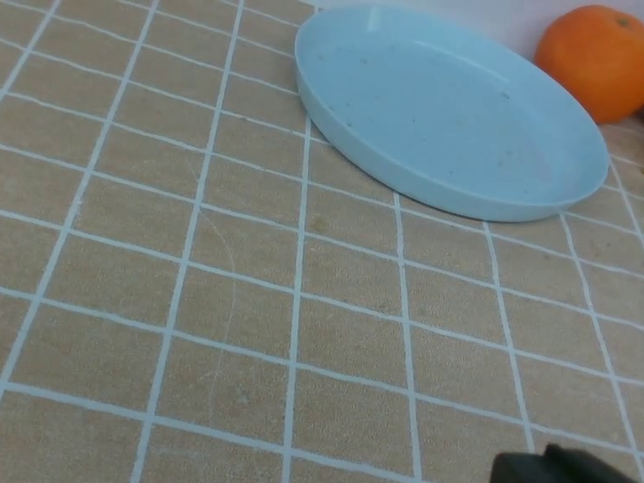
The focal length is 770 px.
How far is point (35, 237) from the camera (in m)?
0.297
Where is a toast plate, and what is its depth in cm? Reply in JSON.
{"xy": [432, 105], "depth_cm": 45.4}
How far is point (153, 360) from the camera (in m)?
0.273
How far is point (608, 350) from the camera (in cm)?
35.1
